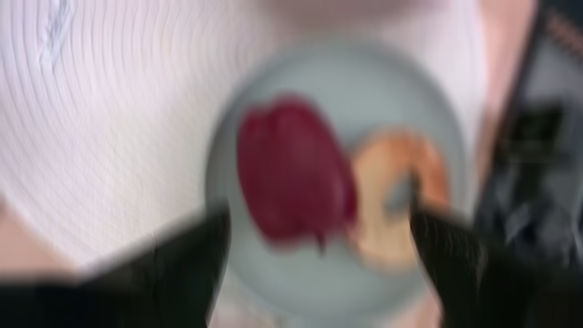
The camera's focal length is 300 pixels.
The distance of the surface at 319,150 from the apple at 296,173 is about 1.8 centimetres.
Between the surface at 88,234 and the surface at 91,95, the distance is 8.6 centimetres.
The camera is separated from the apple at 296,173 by 15.8 centimetres.
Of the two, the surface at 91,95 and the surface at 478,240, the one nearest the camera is the surface at 478,240.
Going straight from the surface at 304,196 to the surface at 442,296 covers 8.3 centimetres.
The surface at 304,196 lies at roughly 15.7 centimetres from the camera.
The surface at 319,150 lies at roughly 16.1 centimetres from the camera.
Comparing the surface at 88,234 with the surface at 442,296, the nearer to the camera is the surface at 442,296.
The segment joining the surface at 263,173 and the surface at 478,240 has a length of 10.8 centimetres.
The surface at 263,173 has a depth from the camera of 16.1 centimetres.
